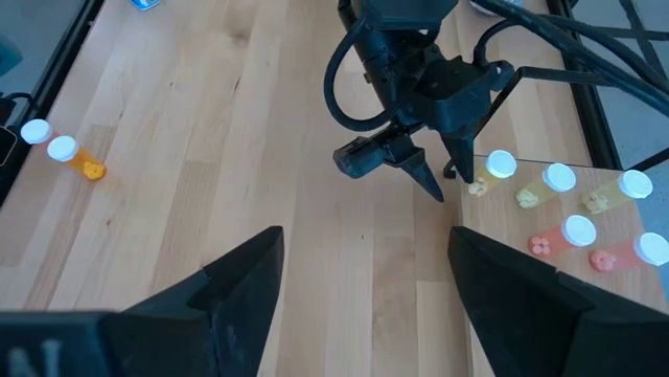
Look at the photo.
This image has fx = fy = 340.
finger-to-pink bottle located at (644, 249) gap: 31 cm.
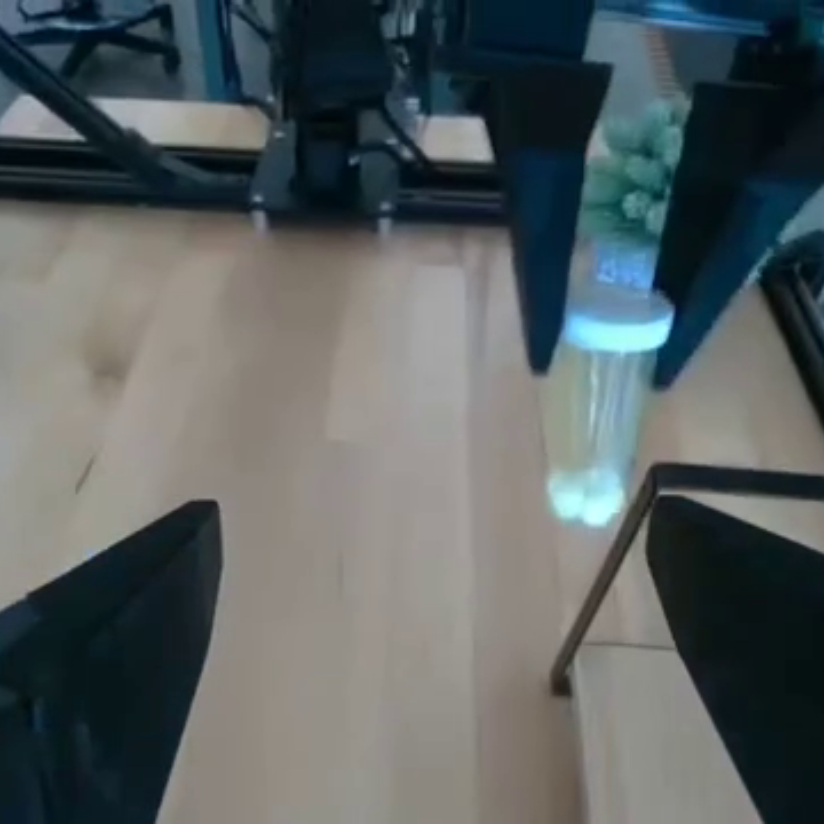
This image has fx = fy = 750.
finger-to-white cap located at (619, 321) gap: 9 cm.
